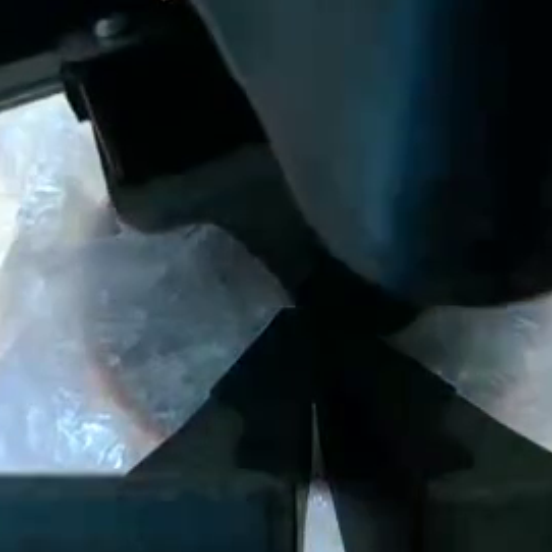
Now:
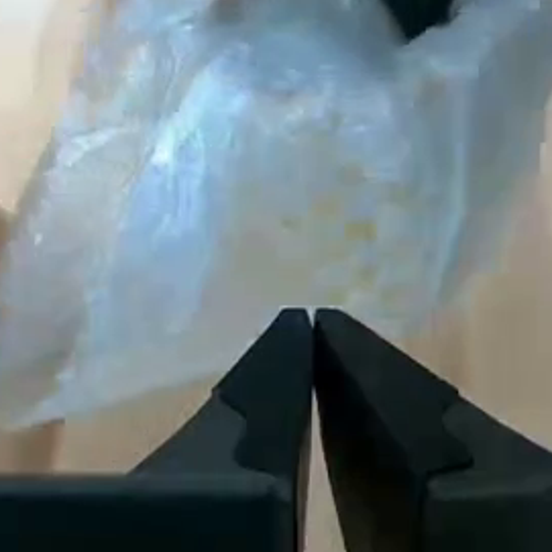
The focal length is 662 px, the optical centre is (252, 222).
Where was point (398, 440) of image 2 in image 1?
on the gripper
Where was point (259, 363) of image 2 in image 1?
on the gripper
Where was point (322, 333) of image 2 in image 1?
on the gripper
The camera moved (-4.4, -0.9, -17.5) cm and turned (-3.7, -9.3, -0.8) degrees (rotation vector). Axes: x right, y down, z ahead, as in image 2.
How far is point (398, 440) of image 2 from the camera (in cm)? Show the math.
Match in image 1: it moves with the camera, so can't triangulate
Depth by eye ~ 6.4 cm
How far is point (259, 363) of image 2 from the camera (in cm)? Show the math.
Match in image 1: it moves with the camera, so can't triangulate
Depth by eye ~ 8.3 cm
